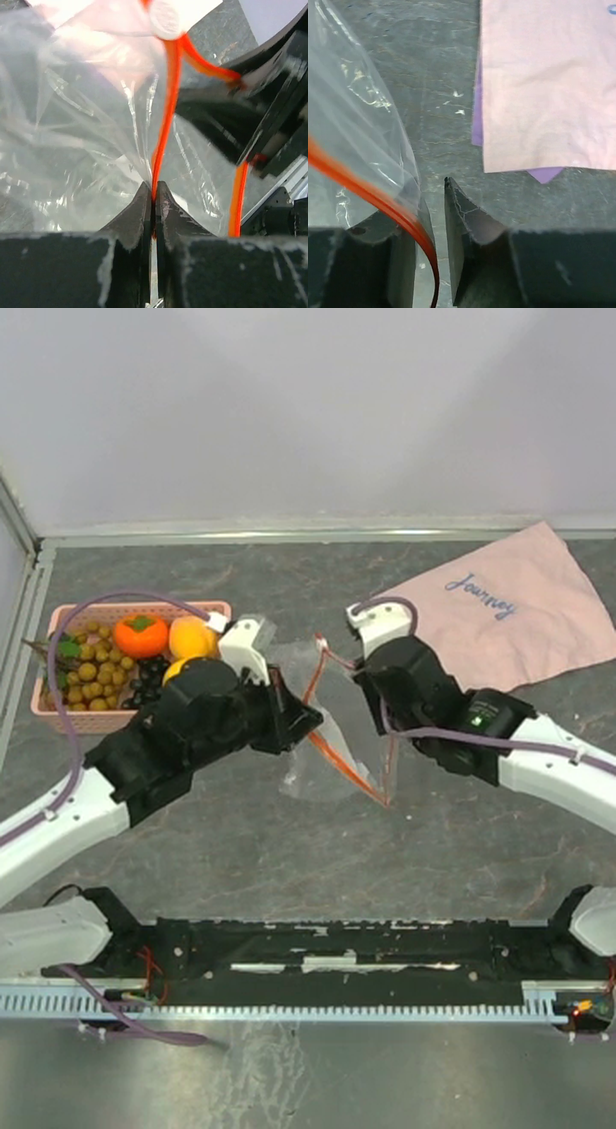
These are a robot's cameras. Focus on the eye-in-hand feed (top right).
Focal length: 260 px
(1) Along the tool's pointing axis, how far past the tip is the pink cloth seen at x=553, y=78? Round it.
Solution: approximately 21 cm
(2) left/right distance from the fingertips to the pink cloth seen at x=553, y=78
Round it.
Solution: right by 16 cm
